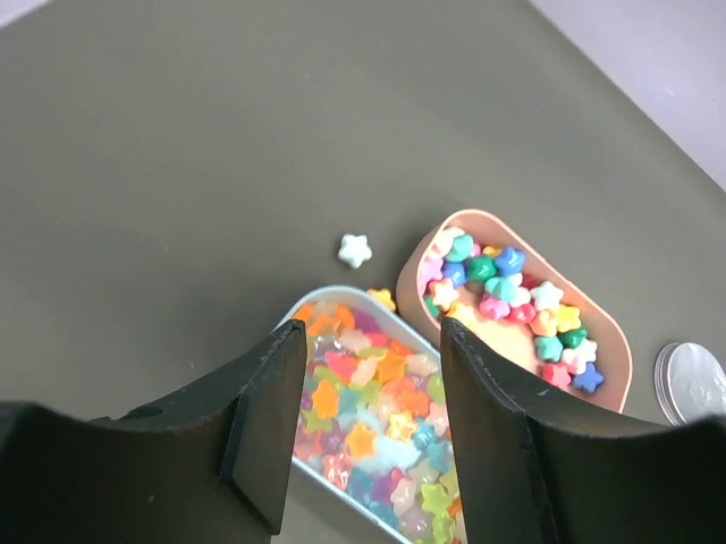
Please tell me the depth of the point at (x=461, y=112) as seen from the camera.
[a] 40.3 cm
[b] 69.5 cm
[a]
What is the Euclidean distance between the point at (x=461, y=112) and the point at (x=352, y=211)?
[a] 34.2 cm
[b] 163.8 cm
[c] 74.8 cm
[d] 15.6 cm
[d]
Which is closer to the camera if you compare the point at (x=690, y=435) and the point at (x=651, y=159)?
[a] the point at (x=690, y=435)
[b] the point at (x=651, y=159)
[a]
